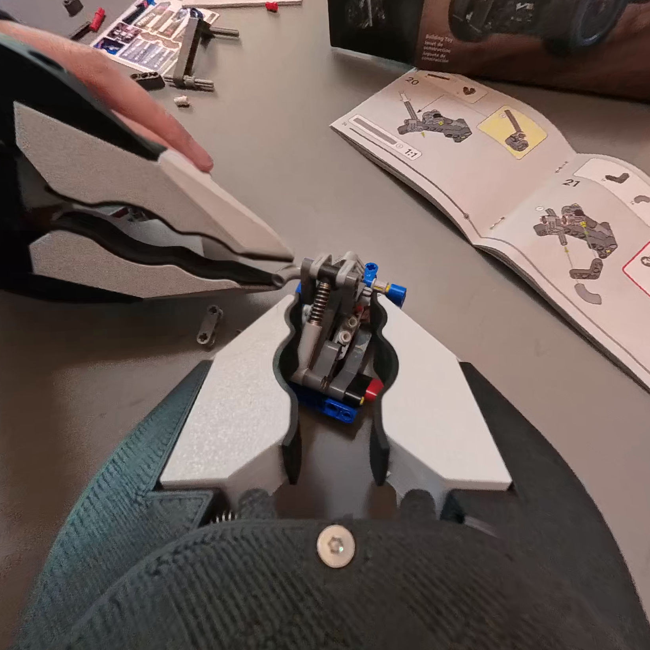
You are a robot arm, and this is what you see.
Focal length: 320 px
### Camera-to-point (565, 123) range? Roughly is fine.
From the lens, point (565, 123) is about 22 cm away.

### Give me the range from the camera to point (225, 110). Roughly is fine.
The camera is separated from point (225, 110) by 24 cm.

### Give me the range from the camera to point (55, 540). Roughly is fine.
The distance from the camera to point (55, 540) is 16 cm.

### distance camera point (197, 54)
Roughly is fine.
Point (197, 54) is at a depth of 26 cm.

### How much distance separates the camera from point (604, 603)? Roughly is fine.
Measured from the camera, point (604, 603) is 5 cm away.

### Distance from point (565, 123) to point (197, 54)? Roughly is fine.
A string stretched from point (197, 54) to point (565, 123) would measure 29 cm.

### Depth reading at point (596, 462)? Roughly is fine.
Point (596, 462) is at a depth of 15 cm.

### How much distance separates the camera from point (573, 44)? Roughly is fine.
Looking through the camera, point (573, 44) is about 20 cm away.

